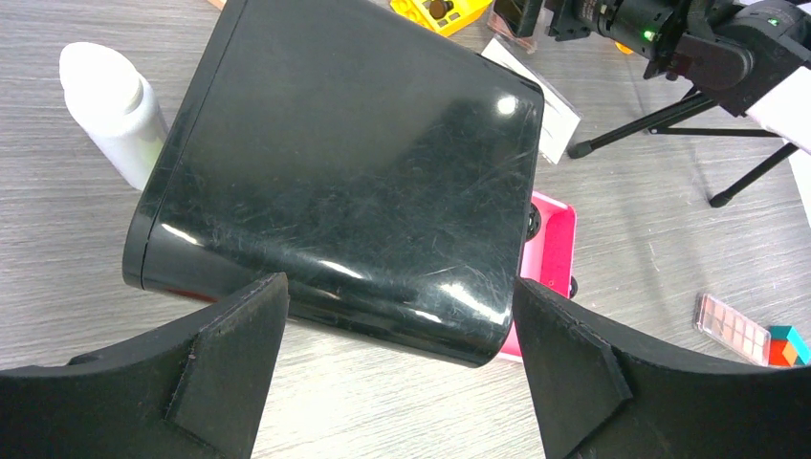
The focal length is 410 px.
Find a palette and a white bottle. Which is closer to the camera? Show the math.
Palette: at (722, 322), depth ≈ 55.2 cm
White bottle: at (111, 100), depth ≈ 21.8 cm
Comparison: 21.8 < 55.2
Answer: white bottle
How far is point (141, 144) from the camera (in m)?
0.255
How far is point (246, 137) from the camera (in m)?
0.189
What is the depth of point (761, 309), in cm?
59.1
